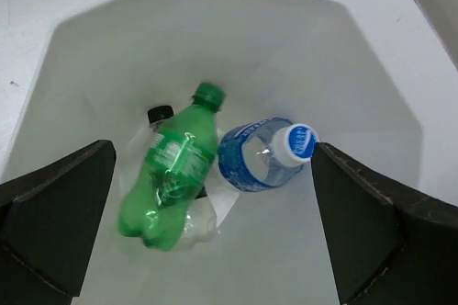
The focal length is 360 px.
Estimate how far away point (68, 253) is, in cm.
10.9
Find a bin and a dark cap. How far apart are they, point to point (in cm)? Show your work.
Bin: pixel (341, 78), depth: about 52.5 cm
Dark cap: pixel (158, 113), depth: about 44.1 cm
Gap in the image plane: about 25.7 cm
Depth gap = 52.5 - 44.1 = 8.4 cm
Straight-line distance = sqrt(gap in the image plane^2 + depth gap^2) = sqrt(25.7^2 + 8.4^2) = 27.0 cm
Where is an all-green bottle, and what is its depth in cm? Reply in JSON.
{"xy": [167, 179], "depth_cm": 35.3}
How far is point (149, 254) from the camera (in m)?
0.42
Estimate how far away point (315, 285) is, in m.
0.46
